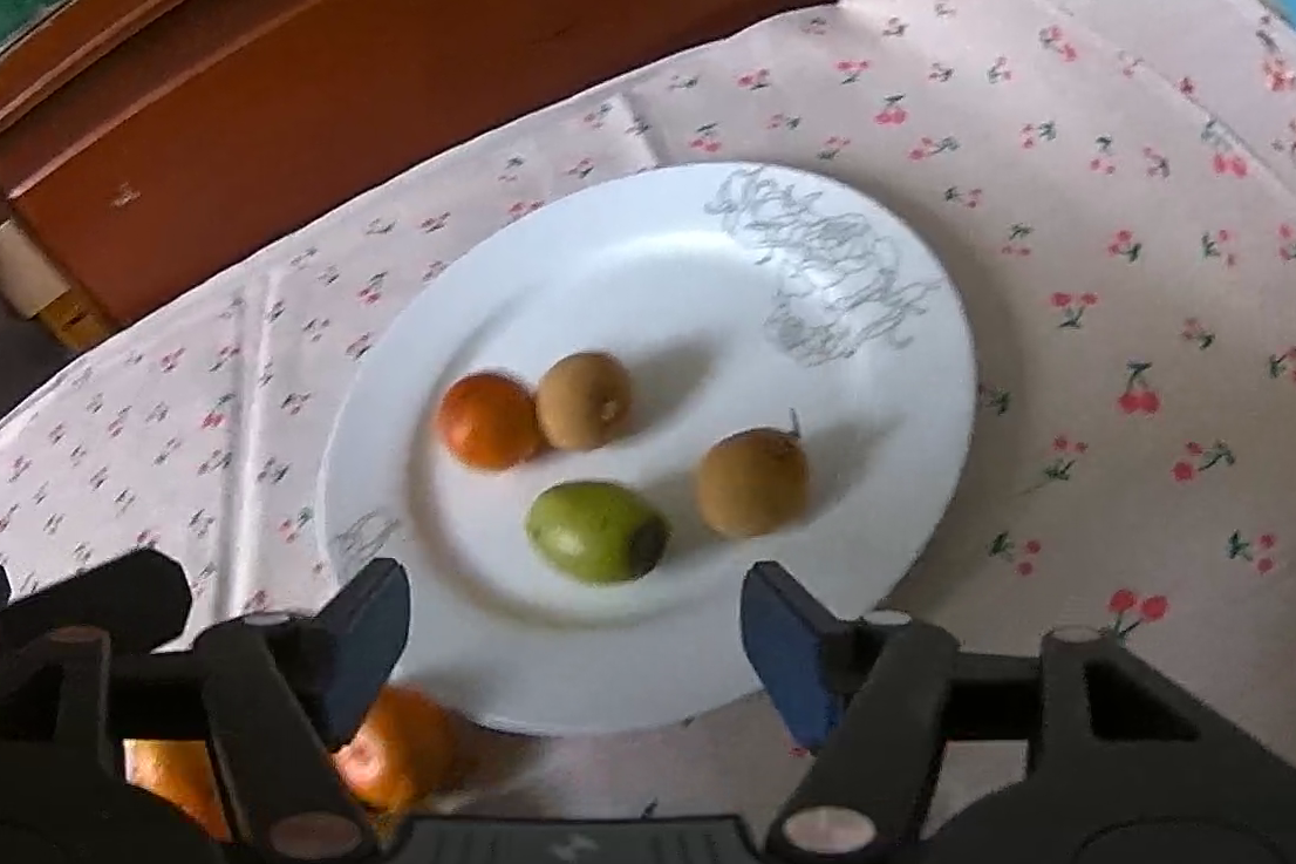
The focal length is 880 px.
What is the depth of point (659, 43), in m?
0.387
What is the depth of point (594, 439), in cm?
25.2
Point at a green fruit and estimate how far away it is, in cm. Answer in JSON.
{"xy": [598, 529], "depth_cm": 21.4}
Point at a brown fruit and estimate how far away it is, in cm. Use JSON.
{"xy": [582, 399], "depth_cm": 24.8}
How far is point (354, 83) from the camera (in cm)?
37.5
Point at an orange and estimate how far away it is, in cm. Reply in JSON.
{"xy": [486, 421], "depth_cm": 25.6}
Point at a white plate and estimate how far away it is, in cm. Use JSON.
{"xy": [817, 278], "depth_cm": 26.5}
